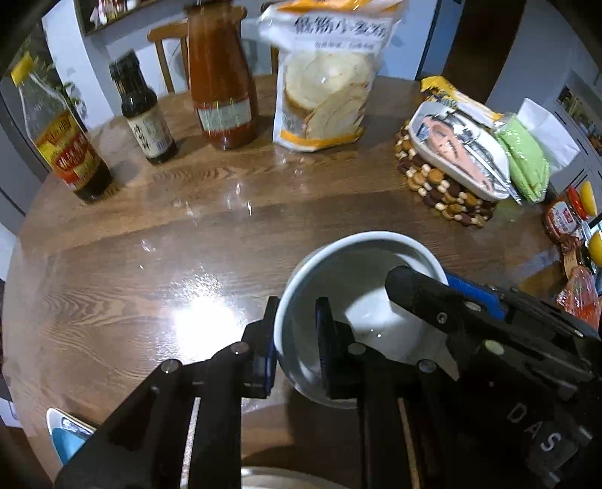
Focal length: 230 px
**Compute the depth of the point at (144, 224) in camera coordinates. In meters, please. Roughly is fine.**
~0.21 m

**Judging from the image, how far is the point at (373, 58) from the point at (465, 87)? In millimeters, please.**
~3138 mm

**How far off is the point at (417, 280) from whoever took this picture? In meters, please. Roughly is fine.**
~0.09 m

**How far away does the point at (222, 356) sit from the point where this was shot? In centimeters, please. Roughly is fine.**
~7 cm

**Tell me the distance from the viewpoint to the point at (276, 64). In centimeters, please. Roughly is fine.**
~76 cm

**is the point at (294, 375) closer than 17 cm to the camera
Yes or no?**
yes

